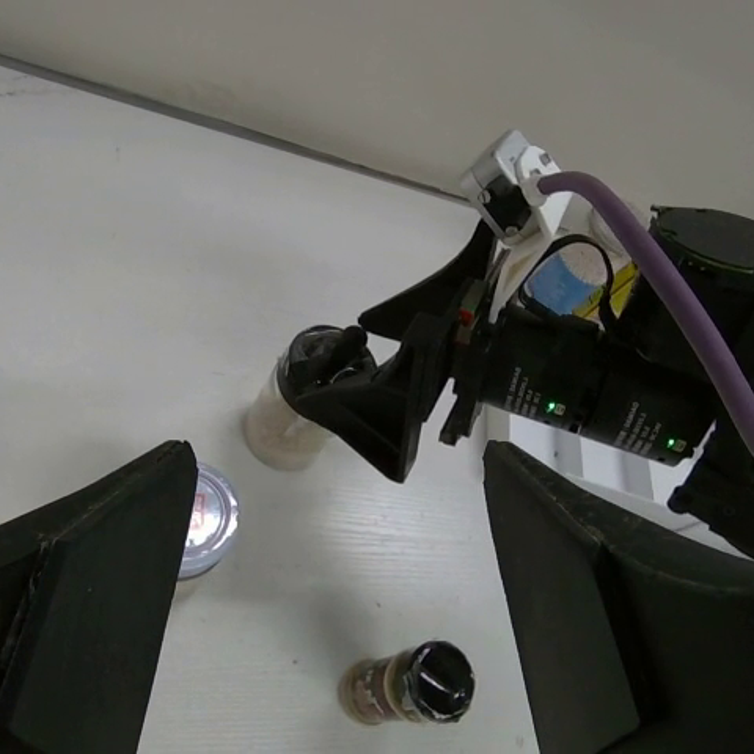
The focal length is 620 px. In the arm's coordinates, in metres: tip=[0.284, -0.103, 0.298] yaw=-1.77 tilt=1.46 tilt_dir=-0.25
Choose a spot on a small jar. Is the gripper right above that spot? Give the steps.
Small jar: at (212, 527)
Going straight down, the gripper lands at: (167, 646)
Gap right in the image ~ 0.003 m
Gap up in the image ~ 0.046 m
Image right, in the arm's axes = (cos(yaw), sin(yaw)) = (cos(-1.77), sin(-1.77)) = (-0.198, -0.980)
Image up, in the arm's axes = (-sin(yaw), cos(yaw)) = (0.980, -0.198)
Move = gap right * image right + gap up * image up = 0.003 * (-0.198, -0.980) + 0.046 * (0.980, -0.198) = (0.044, -0.012) m
New position = tip + move = (0.284, -0.103) + (0.044, -0.012) = (0.328, -0.115) m
Length of the move = sqrt(0.044**2 + (-0.012)**2) = 0.046 m
Lined up (within 0.02 m)? 0.046 >= 0.02, so no
